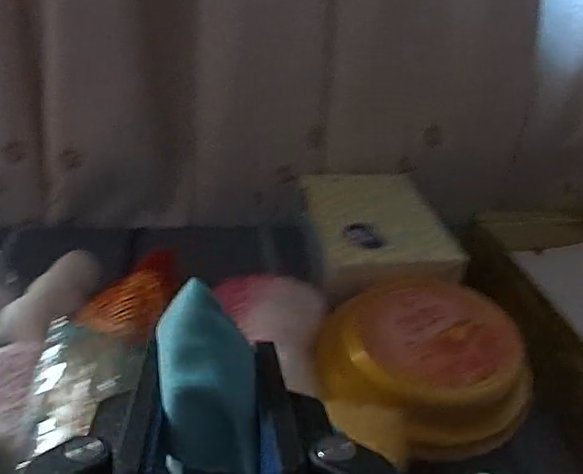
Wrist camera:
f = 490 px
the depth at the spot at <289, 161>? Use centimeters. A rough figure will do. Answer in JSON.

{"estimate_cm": 39}

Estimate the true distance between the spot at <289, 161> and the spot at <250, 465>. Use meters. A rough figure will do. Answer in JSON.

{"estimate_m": 0.32}

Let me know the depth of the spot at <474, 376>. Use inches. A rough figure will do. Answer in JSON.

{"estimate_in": 8}

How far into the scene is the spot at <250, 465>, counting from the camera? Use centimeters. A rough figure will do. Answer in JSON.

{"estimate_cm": 9}

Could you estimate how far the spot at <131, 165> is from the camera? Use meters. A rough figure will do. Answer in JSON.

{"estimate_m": 0.36}

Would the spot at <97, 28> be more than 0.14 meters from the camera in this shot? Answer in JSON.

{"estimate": true}

